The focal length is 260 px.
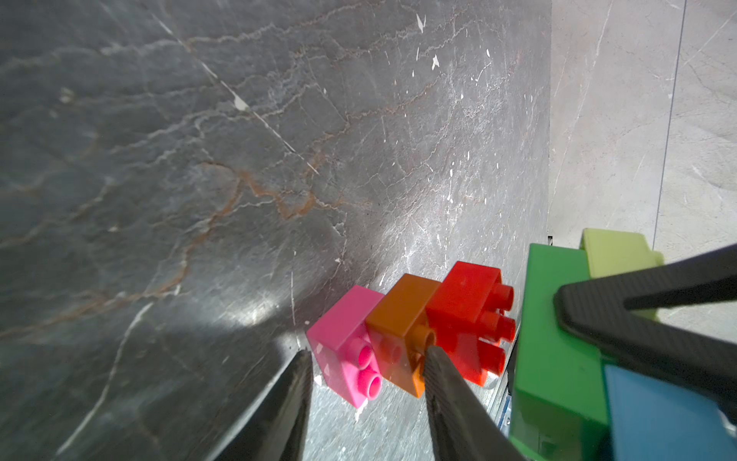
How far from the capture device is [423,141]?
0.16m

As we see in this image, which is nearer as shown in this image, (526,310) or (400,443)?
(526,310)

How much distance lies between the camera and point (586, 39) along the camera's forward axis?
19.91 inches

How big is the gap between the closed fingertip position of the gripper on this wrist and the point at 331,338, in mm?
17

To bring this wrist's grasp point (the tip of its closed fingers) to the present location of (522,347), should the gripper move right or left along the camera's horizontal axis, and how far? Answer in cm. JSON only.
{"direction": "right", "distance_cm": 4.5}

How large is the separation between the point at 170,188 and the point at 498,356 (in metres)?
0.11

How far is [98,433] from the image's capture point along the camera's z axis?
6.1 cm

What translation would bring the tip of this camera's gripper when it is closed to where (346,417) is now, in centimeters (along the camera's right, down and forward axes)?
(-1.0, 3.9, 3.0)

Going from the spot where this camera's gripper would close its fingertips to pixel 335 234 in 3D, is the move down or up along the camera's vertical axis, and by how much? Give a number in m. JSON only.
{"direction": "up", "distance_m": 0.045}

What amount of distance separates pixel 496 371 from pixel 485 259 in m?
0.19

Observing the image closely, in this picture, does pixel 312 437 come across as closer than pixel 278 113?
No

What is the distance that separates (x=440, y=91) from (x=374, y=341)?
0.500 ft

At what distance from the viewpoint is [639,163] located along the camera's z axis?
533 millimetres

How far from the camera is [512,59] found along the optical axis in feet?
0.97

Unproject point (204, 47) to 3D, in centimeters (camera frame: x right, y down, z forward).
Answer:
(-4.5, -4.5, 7.2)

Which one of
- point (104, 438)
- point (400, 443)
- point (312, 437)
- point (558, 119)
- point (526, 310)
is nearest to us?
point (104, 438)

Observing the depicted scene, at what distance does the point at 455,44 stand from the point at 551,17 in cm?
44.5

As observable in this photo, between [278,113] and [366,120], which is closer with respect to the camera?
[278,113]

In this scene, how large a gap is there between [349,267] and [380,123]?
0.07 meters

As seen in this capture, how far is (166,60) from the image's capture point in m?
0.07

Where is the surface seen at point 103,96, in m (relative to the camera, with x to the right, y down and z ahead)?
(-0.060, -0.026, 0.058)

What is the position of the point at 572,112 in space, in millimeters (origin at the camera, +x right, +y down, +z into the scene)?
(446, -218, 558)

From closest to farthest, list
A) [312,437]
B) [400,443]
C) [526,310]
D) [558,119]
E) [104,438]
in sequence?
1. [104,438]
2. [526,310]
3. [312,437]
4. [400,443]
5. [558,119]

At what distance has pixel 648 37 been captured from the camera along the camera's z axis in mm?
465

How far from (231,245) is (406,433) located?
166 mm

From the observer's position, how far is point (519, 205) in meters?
0.37

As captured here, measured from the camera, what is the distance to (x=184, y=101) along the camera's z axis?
2.73 inches
